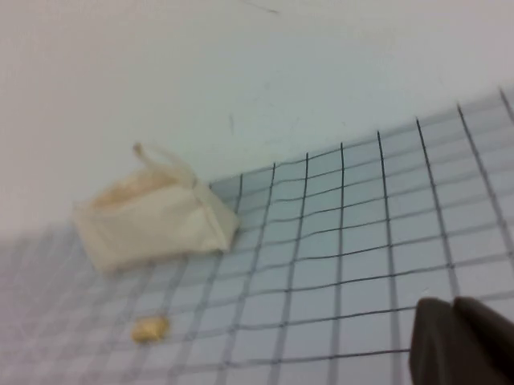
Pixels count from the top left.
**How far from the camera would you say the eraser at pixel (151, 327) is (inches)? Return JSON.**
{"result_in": 19.7}

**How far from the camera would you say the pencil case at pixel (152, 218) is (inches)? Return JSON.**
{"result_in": 21.3}

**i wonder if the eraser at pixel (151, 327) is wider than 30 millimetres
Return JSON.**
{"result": true}

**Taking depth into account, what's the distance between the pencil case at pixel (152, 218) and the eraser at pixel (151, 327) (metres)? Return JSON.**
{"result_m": 0.118}

